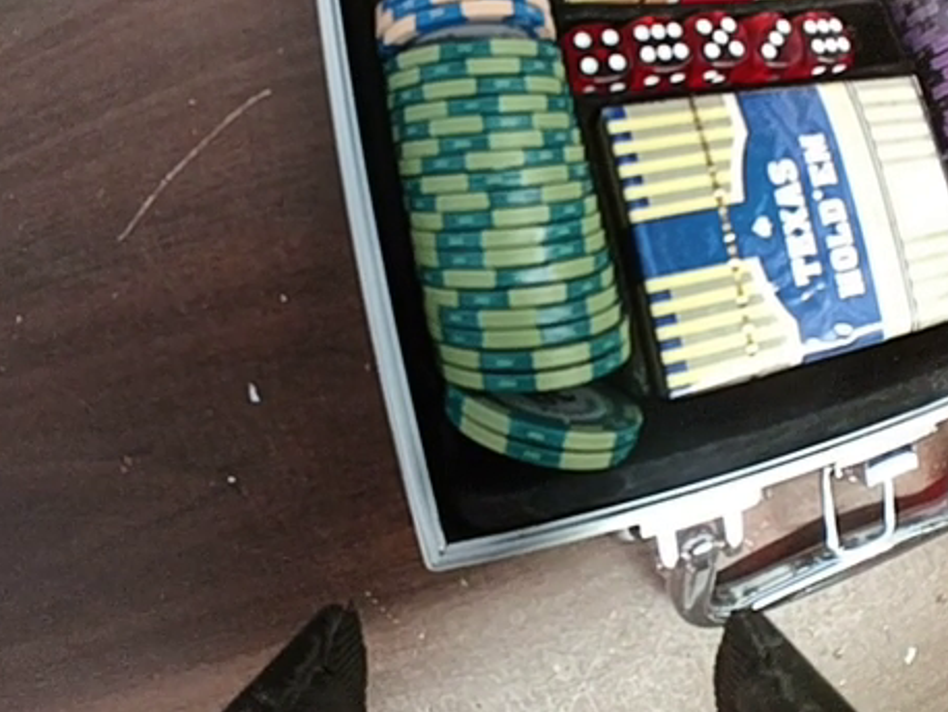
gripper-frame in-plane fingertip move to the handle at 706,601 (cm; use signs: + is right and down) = [4, 4]
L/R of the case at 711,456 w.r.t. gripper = right
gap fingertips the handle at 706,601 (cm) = 7
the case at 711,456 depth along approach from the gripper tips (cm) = 4
